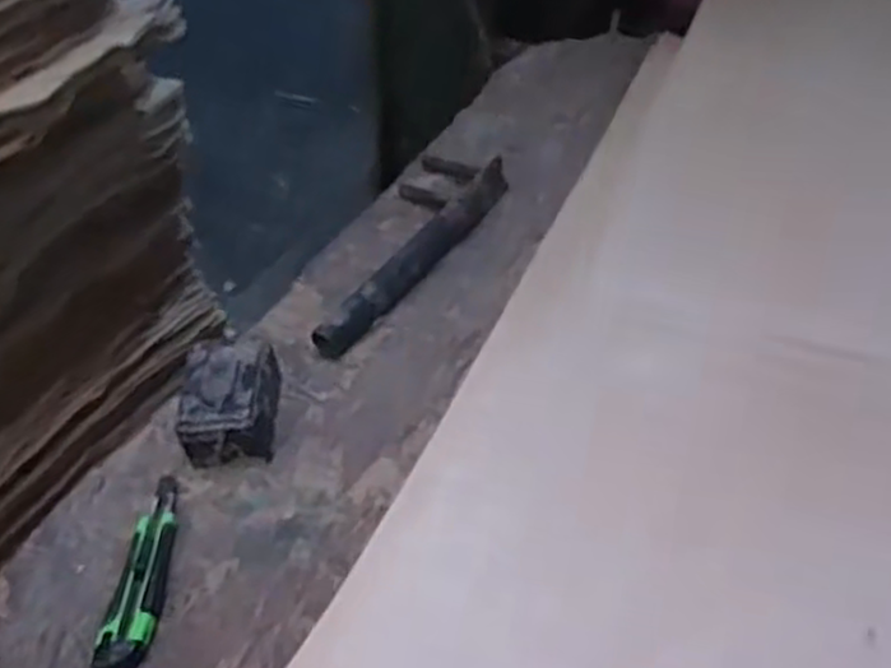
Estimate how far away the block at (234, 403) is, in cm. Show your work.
Edge pixels: (227, 339), (227, 462)
Physical size ~ 11.2 cm
Size in the image = 462 - 339 = 123 px
Focal length ~ 900 px
Distance = focal length * physical size / size in the image = 900 * 11.2 / 123 = 82.0 cm
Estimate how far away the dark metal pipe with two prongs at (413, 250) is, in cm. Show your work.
Edge pixels: (499, 155), (324, 358)
Physical size ~ 28.4 cm
Size in the image = sqrt((499 - 324)**2 + (358 - 155)**2) = 268 px
Distance = focal length * physical size / size in the image = 900 * 28.4 / 268 = 95.4 cm
